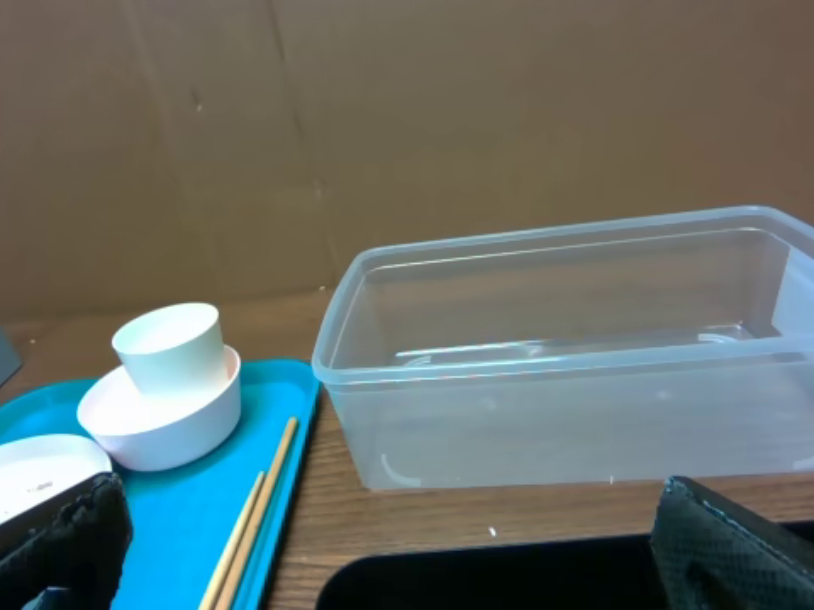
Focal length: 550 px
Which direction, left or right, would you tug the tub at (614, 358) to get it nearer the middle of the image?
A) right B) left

B

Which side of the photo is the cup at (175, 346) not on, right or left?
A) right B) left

A

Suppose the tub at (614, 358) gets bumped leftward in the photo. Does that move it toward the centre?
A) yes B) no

A

